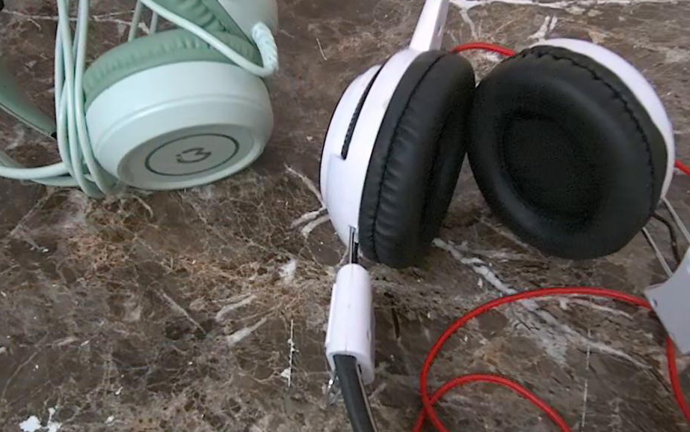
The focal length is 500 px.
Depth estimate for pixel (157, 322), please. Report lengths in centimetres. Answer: 27.3 centimetres from the camera.
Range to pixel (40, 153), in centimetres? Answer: Its depth is about 36.4 centimetres.
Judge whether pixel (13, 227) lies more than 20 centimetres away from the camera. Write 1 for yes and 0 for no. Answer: 1
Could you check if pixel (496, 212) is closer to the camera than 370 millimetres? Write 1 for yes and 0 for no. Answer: 1
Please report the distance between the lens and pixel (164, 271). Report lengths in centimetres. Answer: Roughly 29.4 centimetres.
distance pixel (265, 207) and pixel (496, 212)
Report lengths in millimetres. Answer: Around 138 millimetres.
